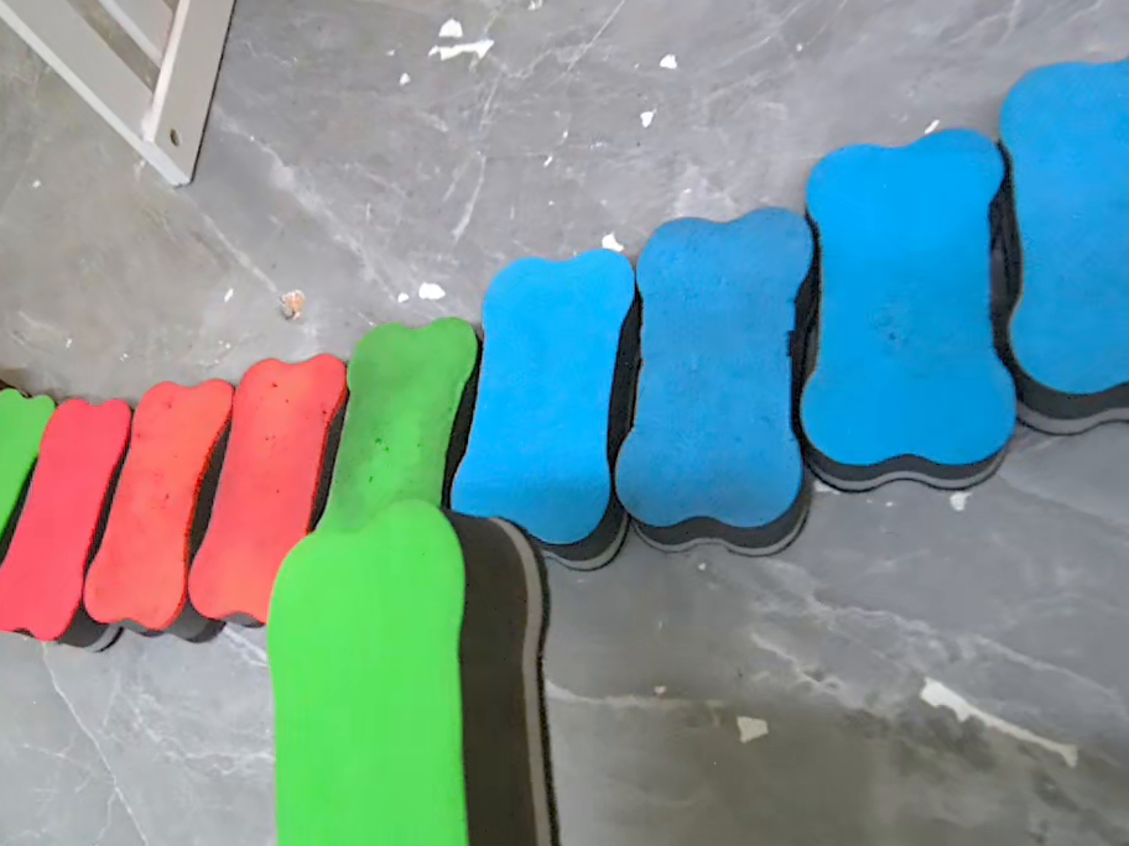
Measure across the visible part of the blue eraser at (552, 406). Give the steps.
Actual span ~ 3.5 cm
Opposite edges: (476, 403), (624, 410)
Span in the image = sqrt((624 - 476)**2 + (410 - 403)**2) = 148 px
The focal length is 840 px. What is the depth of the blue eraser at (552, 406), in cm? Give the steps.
Distance = focal length * actual span / span in the image = 840 * 3.5 / 148 = 19.9 cm
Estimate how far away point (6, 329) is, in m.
0.315
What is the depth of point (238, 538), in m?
0.217
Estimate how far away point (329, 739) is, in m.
0.110
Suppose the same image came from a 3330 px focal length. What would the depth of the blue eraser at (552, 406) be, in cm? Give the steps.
Distance = focal length * actual span / span in the image = 3330 * 3.5 / 148 = 78.8 cm
